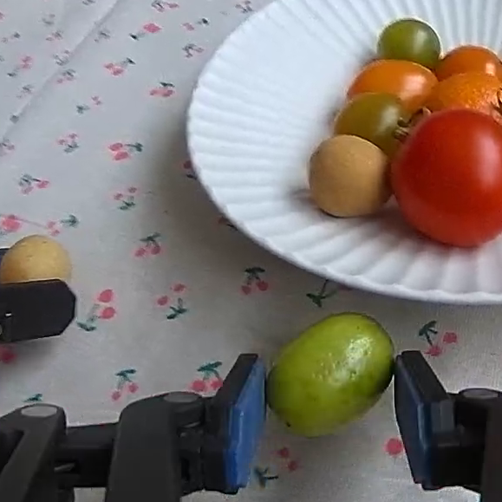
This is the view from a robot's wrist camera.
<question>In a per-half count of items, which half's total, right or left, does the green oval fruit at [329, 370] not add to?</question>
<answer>Left.</answer>
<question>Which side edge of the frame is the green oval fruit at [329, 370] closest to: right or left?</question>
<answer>Right.</answer>
